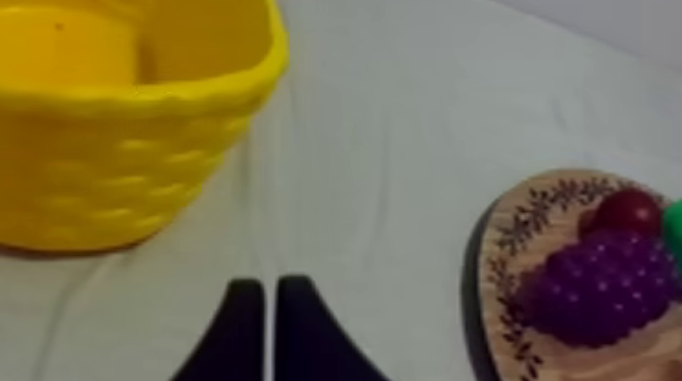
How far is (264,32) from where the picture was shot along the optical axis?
32.6 centimetres

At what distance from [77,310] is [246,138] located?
180mm

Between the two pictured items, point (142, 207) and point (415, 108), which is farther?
point (415, 108)

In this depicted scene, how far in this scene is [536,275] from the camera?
0.400m

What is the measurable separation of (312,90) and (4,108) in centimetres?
30.1

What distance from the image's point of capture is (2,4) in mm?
418

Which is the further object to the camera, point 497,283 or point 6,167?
point 497,283

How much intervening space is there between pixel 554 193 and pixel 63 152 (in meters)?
0.361

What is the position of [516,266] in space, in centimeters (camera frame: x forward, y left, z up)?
(43.3, -11.0, -4.7)

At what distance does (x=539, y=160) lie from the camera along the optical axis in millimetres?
558

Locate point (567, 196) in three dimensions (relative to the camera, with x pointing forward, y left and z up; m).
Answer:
(0.516, -0.171, -0.005)

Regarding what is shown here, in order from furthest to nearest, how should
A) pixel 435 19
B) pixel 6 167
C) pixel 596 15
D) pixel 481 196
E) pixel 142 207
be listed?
pixel 596 15
pixel 435 19
pixel 481 196
pixel 142 207
pixel 6 167

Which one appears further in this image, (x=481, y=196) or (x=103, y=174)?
(x=481, y=196)

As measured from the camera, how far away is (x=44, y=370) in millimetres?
288

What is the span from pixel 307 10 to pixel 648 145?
13.99 inches

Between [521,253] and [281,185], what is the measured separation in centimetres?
15.9

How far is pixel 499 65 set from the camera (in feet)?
2.174

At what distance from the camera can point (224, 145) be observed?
0.319 metres

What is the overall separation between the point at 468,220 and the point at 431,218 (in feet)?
0.093

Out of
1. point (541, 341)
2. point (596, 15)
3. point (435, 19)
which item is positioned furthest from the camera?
point (596, 15)

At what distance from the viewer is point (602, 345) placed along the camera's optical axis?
41.4cm

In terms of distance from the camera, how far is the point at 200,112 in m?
0.282

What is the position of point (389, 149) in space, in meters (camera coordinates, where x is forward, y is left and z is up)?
(0.500, -0.034, 0.029)
